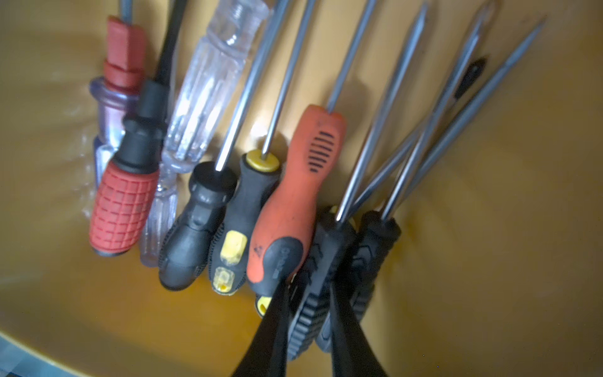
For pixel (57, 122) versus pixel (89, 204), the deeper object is pixel (89, 204).
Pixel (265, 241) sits 8.7 cm from the camera.
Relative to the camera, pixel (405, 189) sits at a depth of 8.9 cm.
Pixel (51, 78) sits 7.6 cm from the camera.
